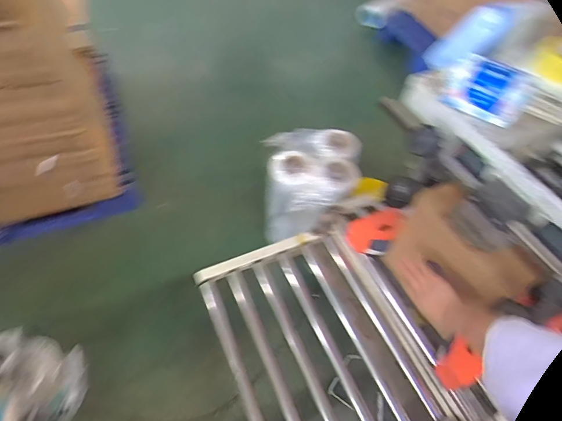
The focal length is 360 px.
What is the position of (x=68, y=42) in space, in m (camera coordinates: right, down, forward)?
(-0.895, -0.707, 1.534)

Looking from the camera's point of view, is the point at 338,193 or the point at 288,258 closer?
the point at 288,258

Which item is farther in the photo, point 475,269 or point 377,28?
point 377,28

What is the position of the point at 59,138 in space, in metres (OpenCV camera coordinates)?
(-0.789, -0.257, 1.298)

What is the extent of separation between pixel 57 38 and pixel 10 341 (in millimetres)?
1351

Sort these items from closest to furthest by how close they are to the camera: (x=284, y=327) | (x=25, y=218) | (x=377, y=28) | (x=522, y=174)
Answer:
(x=522, y=174) → (x=284, y=327) → (x=25, y=218) → (x=377, y=28)

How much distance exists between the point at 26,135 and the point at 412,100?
4.090 feet

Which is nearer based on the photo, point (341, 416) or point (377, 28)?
point (341, 416)

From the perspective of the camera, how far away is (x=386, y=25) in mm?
2385

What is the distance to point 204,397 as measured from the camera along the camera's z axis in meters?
1.242

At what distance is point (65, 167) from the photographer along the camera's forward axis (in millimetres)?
1388

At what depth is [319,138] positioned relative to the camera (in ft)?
4.197

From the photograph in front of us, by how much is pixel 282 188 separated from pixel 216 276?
382mm

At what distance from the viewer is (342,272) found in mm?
1020

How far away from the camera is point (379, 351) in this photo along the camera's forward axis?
0.921 m

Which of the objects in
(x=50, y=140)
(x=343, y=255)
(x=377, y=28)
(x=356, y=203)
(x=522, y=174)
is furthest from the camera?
(x=377, y=28)

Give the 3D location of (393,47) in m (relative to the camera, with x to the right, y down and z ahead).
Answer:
(0.670, -0.972, 2.175)

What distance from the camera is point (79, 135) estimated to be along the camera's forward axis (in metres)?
1.310

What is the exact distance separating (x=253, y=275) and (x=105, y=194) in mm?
864

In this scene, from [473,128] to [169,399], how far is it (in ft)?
4.026

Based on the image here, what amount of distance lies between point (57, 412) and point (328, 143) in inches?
41.29

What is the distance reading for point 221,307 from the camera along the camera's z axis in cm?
92.5

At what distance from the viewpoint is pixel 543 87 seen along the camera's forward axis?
27.28 inches
